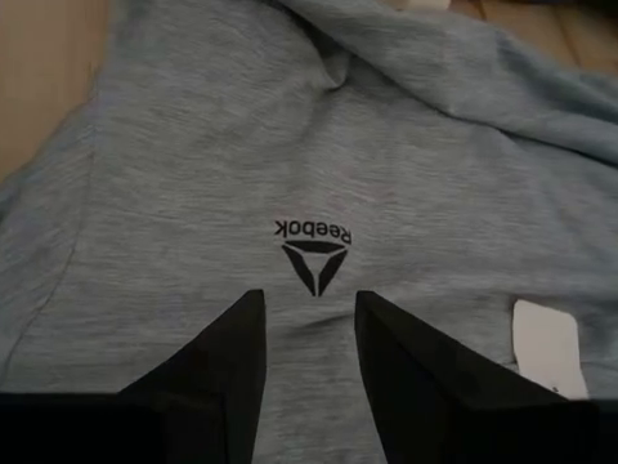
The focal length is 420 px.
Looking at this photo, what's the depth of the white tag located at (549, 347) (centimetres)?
Approximately 23.6 centimetres.
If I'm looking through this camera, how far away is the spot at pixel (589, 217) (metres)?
0.285 metres, roughly.
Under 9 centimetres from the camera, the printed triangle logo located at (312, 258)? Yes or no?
No.
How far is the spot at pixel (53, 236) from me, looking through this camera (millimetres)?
It's about 176 millimetres away.
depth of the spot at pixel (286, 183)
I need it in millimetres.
Roughly 227 millimetres from the viewpoint.
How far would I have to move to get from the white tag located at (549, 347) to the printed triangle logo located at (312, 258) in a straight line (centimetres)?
They're about 13.8 centimetres apart.
